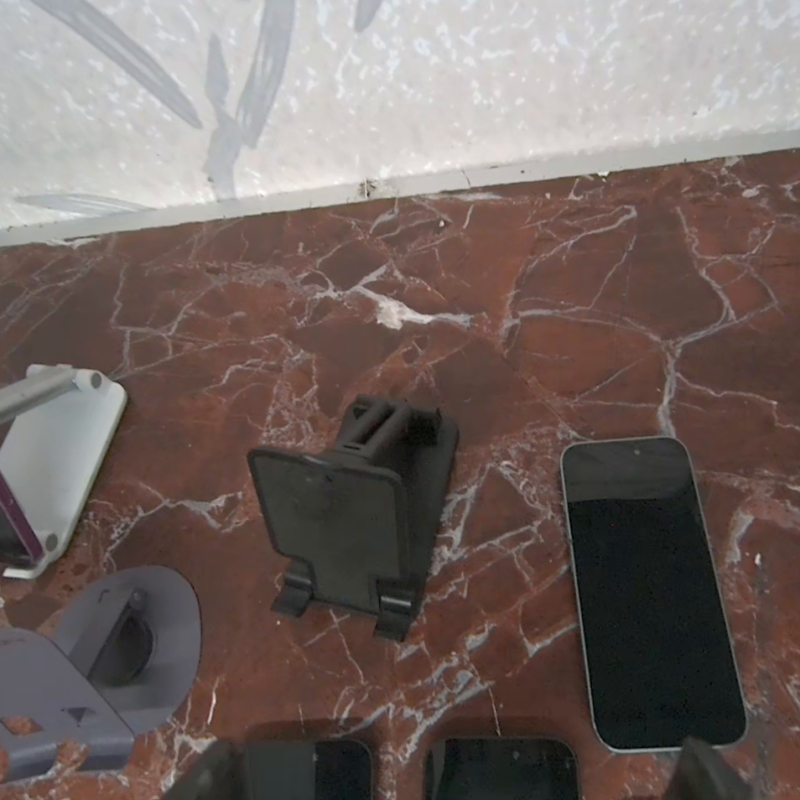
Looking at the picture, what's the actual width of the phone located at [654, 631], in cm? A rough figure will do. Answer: Around 7 centimetres.
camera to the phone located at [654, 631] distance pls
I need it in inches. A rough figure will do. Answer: Around 11 inches.
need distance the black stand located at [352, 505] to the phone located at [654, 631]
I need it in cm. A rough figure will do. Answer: Around 16 centimetres.
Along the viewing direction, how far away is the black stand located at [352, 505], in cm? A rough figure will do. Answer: Around 24 centimetres.
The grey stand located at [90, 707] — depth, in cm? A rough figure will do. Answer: Around 24 centimetres.
